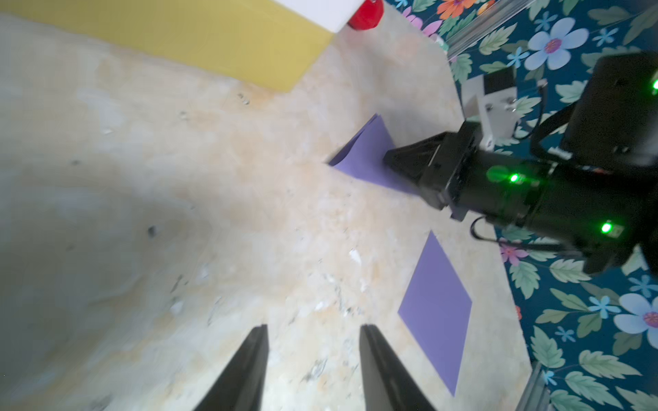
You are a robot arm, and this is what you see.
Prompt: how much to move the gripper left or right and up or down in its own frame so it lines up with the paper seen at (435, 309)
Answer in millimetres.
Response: right: 159 mm; down: 171 mm

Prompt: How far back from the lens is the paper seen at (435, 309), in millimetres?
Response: 314 mm

